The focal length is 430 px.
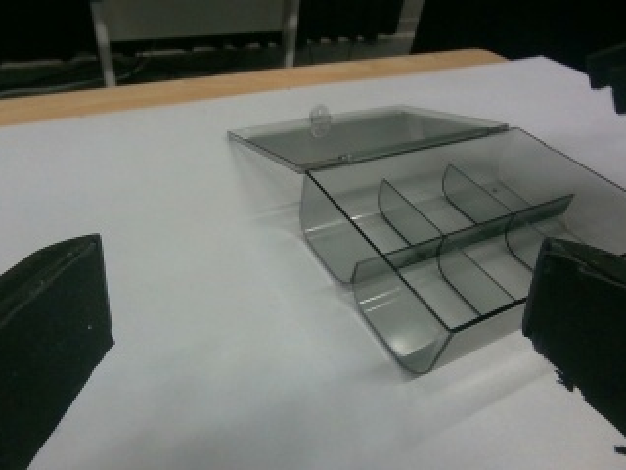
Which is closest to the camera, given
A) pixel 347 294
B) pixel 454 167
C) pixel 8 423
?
pixel 8 423

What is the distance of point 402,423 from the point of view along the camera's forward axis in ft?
0.614

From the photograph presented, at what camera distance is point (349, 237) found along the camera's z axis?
0.218 m

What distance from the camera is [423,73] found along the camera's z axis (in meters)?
0.518

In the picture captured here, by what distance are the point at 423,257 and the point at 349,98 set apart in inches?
9.39

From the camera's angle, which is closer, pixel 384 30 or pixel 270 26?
pixel 270 26

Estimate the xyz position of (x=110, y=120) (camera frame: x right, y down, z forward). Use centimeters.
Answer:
(-17.1, -9.7, 34.5)

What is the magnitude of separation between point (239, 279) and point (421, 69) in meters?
0.460

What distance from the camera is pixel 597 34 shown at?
42.09 inches

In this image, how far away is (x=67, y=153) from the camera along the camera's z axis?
0.302 meters

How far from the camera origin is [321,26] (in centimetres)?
247.6

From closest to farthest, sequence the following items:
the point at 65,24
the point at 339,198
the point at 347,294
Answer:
the point at 347,294, the point at 339,198, the point at 65,24

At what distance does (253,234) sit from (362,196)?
77 millimetres

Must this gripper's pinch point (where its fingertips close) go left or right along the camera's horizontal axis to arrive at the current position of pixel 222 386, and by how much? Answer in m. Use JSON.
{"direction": "left", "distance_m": 0.040}

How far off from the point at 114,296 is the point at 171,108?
21.8 centimetres

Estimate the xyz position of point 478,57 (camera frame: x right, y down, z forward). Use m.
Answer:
(0.242, -0.261, 0.647)

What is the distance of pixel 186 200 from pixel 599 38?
1179mm

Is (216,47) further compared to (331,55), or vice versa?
(331,55)

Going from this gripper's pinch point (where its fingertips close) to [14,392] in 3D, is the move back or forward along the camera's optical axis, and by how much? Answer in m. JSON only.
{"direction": "back", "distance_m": 0.056}

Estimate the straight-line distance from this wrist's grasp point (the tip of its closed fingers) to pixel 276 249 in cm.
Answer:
14.5

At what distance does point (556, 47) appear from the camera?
1.162 metres

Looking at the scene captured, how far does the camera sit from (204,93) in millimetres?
450

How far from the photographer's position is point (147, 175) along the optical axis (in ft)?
0.967

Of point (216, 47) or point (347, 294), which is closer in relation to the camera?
point (347, 294)

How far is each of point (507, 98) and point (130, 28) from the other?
150.9 cm

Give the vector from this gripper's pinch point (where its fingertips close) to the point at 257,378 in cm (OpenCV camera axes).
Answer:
(-2.5, 5.8, 7.8)

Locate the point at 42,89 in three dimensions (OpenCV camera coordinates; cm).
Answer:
(-113.2, -61.0, 167.2)
